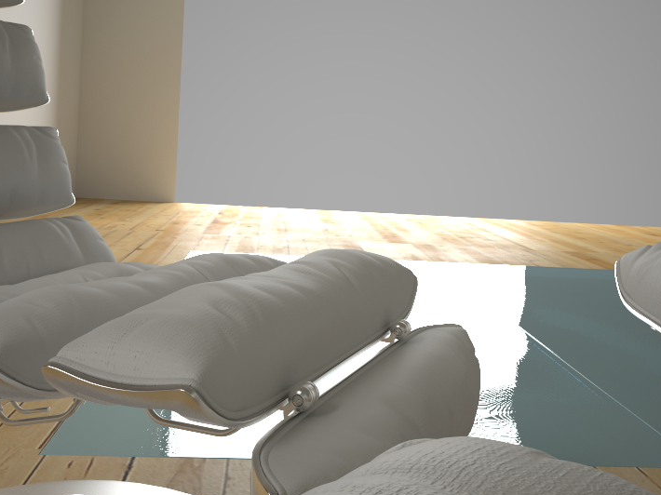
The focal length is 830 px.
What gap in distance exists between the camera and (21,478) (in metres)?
1.26

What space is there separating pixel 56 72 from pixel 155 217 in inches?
50.2

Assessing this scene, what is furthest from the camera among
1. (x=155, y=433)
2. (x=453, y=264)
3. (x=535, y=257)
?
(x=535, y=257)

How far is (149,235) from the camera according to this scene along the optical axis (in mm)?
4195

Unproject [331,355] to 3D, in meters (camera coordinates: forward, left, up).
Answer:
(0.78, 0.00, -0.10)

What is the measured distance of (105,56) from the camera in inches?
241

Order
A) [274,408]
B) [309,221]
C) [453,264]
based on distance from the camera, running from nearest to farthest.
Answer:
[274,408] < [453,264] < [309,221]

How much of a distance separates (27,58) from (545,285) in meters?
2.54

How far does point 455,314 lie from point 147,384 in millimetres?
2145

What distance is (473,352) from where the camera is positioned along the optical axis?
1.00m

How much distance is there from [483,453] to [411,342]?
70 cm

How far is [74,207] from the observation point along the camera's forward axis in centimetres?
543

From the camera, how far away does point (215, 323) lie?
614mm

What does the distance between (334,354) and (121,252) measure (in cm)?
293

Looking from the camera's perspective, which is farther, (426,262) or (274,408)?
(426,262)

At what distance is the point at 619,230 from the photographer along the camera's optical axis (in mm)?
6095

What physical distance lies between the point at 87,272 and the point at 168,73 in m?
5.41

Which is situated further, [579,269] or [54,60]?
[54,60]

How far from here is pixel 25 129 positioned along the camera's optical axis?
3.78 feet

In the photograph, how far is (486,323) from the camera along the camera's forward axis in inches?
99.3

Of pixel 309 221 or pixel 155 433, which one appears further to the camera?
pixel 309 221

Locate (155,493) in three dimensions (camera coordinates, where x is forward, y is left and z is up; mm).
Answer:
(1109, 228, -319)

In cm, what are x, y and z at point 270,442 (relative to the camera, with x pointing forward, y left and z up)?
(61, 4, -14)
